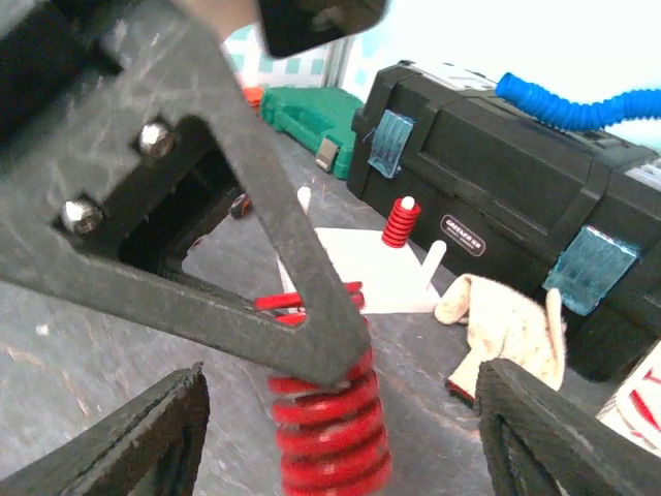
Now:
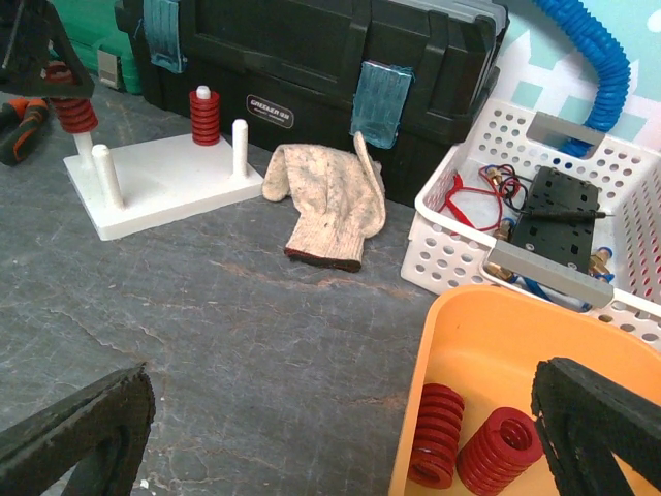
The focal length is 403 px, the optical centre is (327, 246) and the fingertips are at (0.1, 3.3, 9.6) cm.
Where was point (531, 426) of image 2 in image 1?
out of view
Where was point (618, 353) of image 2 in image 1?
out of view
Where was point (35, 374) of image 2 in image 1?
[211, 421]
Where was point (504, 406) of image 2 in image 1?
out of view
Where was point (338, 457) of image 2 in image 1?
out of view
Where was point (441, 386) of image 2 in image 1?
out of view
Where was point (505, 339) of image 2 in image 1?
out of view
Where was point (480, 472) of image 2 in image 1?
out of view
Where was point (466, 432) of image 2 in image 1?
out of view
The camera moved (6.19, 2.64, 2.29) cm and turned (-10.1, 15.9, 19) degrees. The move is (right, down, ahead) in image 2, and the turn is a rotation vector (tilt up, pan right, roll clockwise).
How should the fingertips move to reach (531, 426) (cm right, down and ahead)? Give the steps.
Same point in image 1: out of view, so can't triangulate
Depth by eye ≈ 21.1 cm
Right of the camera ≈ 10.8 cm
Down from the camera ≈ 9.6 cm
From the fingertips = (right, down, depth) - fingertips = (10.8, 9.6, 21.1) - (0.1, 3.3, 9.6) = (10.7, 6.3, 11.5) cm
Between the fingers? no
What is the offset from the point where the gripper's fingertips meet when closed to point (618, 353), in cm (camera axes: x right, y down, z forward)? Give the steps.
Same point in image 1: out of view, so can't triangulate
Depth by eye ≈ 25.7 cm
Right of the camera ≈ 18.8 cm
Down from the camera ≈ 7.0 cm
From the fingertips = (right, down, depth) - fingertips = (18.8, 7.0, 25.7) - (0.1, 3.3, 9.6) = (18.7, 3.7, 16.1) cm
Between the fingers? no
